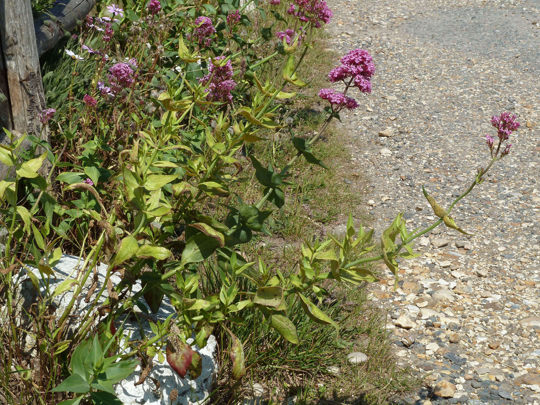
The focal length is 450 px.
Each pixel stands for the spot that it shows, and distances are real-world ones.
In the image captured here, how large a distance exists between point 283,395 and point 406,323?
3.39 feet

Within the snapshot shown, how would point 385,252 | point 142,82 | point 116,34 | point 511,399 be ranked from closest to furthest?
point 385,252
point 511,399
point 142,82
point 116,34

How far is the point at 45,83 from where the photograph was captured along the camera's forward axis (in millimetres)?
2949

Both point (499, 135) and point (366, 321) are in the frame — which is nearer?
point (499, 135)

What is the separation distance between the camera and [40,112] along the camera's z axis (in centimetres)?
257

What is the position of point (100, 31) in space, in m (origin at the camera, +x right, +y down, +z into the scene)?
(-1.40, -1.41, 3.70)

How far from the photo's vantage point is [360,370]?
2.40 metres

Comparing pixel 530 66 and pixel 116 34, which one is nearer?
pixel 116 34

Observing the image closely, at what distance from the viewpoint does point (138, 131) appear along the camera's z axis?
2.26m

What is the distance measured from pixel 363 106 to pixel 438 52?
2128mm

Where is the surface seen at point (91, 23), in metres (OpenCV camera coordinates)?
(-1.13, -1.13, 2.84)

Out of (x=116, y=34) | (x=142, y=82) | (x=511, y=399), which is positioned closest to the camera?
(x=511, y=399)

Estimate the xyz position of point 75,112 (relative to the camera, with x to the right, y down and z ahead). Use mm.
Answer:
(-1241, -573, 2861)

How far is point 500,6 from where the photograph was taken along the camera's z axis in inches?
317

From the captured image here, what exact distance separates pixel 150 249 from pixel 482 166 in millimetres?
3995

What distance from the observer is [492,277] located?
3328 mm

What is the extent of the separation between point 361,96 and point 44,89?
4.01 m

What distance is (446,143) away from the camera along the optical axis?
16.1ft

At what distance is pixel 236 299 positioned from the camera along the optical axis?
95.4 inches

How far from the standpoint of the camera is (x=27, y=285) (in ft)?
6.51

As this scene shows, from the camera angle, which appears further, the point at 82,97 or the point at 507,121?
the point at 82,97

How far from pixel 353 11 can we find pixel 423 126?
3.92 meters

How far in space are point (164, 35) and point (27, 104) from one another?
1.05 metres
